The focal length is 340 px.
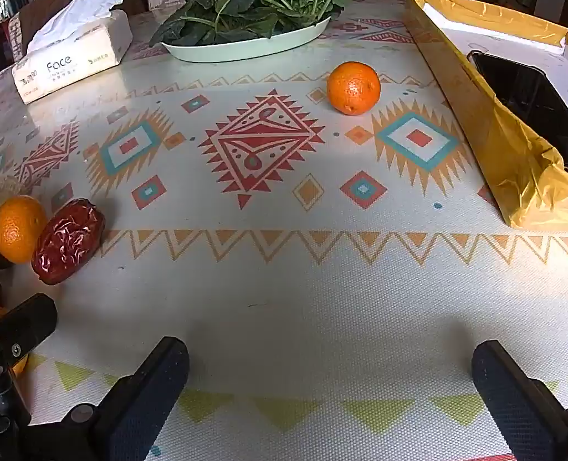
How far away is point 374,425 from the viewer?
0.094m

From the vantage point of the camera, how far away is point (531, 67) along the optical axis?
0.219 metres

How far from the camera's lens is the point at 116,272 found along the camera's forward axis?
14.4 centimetres

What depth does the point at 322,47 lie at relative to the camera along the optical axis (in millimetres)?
277

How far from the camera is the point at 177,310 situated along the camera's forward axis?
129 mm

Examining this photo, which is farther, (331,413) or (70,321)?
(70,321)

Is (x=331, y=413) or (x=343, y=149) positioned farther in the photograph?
(x=343, y=149)

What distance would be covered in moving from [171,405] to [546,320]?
145 millimetres

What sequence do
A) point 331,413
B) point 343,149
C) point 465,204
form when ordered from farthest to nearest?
1. point 343,149
2. point 465,204
3. point 331,413

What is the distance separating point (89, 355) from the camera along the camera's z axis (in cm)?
12.0

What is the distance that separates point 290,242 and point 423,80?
17.8 centimetres

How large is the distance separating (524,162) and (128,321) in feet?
0.587

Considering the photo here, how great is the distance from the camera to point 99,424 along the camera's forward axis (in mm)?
62

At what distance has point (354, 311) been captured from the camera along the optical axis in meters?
0.121

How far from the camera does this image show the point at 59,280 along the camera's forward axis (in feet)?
0.444

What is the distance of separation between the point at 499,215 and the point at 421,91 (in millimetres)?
120

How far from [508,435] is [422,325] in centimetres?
5.4

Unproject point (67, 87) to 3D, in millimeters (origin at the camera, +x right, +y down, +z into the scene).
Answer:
(-257, -166, 313)

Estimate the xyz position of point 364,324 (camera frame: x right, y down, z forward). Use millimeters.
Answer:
(29, 34, 118)

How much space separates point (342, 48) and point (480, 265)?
0.235 meters

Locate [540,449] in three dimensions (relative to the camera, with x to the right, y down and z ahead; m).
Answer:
(0.058, 0.051, 0.050)

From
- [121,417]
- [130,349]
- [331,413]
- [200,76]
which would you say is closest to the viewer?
[121,417]

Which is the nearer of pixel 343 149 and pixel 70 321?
pixel 70 321
